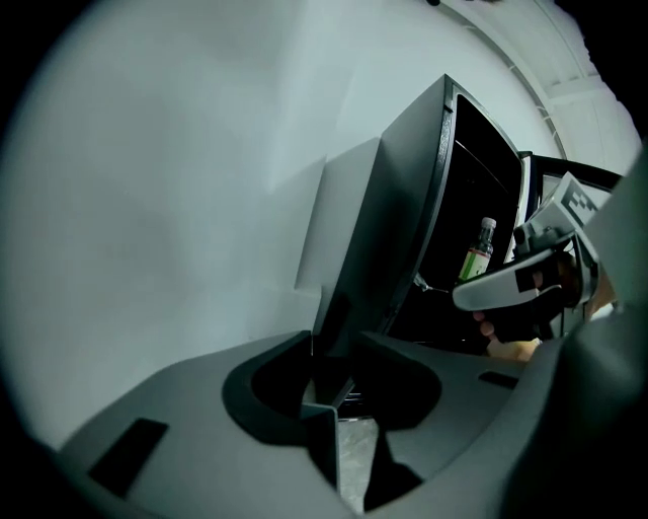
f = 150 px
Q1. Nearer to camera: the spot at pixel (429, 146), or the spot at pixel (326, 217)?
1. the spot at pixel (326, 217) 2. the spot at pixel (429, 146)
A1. 2.

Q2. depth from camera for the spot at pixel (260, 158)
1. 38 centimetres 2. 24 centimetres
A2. 1.

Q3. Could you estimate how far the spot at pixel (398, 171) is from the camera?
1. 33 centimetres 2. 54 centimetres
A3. 1.

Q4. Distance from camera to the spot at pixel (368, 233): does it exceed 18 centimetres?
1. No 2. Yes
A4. 2.

